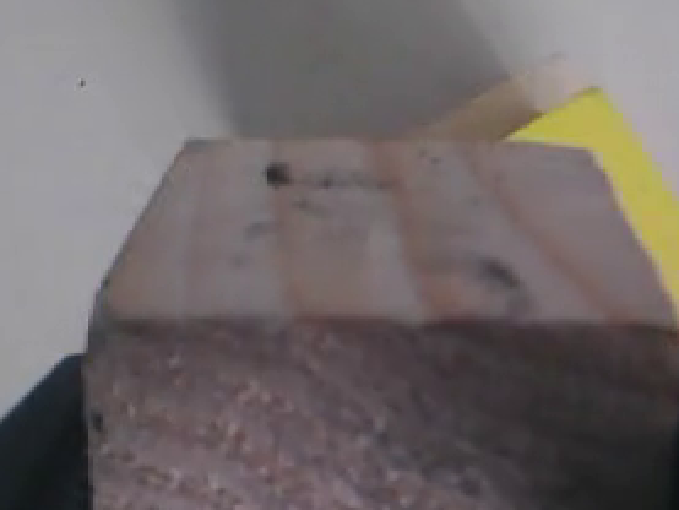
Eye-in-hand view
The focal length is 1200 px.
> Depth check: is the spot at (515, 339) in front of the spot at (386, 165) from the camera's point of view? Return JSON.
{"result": true}
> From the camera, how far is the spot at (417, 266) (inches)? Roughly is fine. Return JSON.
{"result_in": 4}
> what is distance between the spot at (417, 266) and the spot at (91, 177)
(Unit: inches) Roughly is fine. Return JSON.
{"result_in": 10}
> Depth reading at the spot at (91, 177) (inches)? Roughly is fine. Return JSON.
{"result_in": 13}
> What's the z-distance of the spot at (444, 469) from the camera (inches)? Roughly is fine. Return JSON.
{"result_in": 4}
